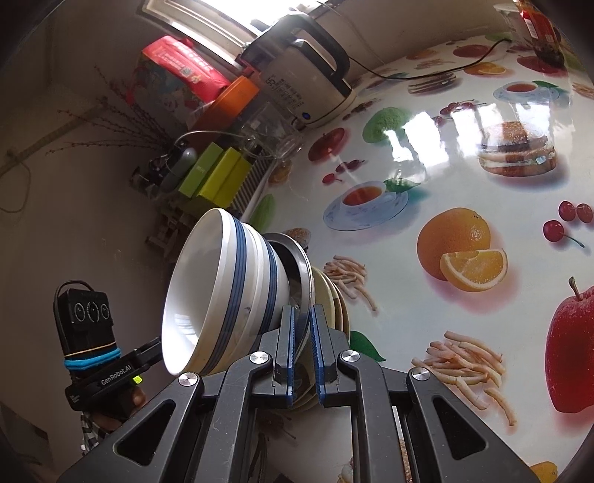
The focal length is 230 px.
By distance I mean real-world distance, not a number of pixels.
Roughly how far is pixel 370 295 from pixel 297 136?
0.369m

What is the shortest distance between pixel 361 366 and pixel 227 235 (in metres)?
0.084

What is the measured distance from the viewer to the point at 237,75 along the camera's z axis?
556 mm

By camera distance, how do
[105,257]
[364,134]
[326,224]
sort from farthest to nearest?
1. [105,257]
2. [364,134]
3. [326,224]

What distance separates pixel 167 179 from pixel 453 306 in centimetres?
61.3

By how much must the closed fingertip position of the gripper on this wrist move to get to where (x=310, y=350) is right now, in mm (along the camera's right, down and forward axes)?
(9, 34, 23)

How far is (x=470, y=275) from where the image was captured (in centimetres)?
12.7

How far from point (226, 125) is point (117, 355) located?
22.58 inches

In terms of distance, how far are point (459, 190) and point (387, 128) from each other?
165 millimetres

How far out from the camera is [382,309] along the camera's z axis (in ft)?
0.558

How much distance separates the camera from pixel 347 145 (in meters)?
0.321

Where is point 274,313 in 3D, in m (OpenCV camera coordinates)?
(-0.012, 0.033, 0.120)

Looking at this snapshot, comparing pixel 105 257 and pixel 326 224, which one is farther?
pixel 105 257

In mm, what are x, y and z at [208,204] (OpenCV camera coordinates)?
(-212, -114, 512)

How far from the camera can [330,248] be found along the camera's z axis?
24.6cm

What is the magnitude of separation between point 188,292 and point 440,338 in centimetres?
19.6

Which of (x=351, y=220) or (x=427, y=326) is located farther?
(x=351, y=220)

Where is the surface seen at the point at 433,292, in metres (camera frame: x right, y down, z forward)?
(0.101, 0.030, 0.145)

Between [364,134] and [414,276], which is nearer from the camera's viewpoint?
[414,276]

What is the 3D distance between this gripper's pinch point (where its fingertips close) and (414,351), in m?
0.089

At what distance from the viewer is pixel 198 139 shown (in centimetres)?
53.0

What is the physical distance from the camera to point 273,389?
0.067m

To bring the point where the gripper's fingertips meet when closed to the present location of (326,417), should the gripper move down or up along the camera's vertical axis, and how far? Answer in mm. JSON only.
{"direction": "down", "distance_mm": 101}

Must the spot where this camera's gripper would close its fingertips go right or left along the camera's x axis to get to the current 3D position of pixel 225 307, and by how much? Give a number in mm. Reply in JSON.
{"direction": "left", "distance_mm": 33}

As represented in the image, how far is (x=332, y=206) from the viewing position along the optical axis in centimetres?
27.8

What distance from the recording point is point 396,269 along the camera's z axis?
6.98 inches

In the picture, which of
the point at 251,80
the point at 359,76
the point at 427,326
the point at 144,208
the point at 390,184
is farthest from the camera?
the point at 144,208
